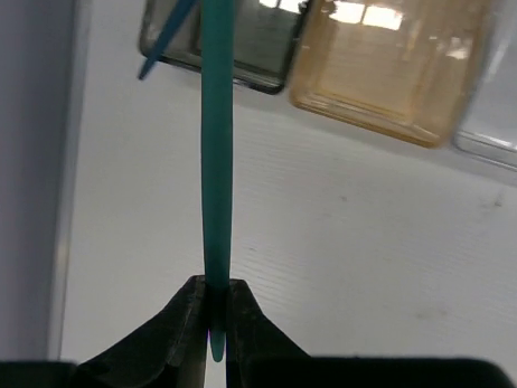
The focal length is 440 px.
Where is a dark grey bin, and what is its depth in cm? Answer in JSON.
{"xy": [261, 31], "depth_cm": 27.2}
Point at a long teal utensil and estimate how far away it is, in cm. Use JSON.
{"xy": [215, 163], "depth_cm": 11.6}
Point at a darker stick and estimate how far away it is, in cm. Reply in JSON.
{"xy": [163, 36], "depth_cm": 22.5}
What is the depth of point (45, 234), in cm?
35.9
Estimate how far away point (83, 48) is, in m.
0.302
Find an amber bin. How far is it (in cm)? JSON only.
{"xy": [396, 57], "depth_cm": 26.2}
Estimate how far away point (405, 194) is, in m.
0.286
